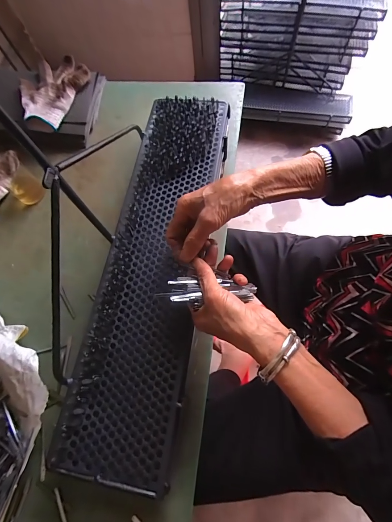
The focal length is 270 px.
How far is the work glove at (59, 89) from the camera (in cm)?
58.0
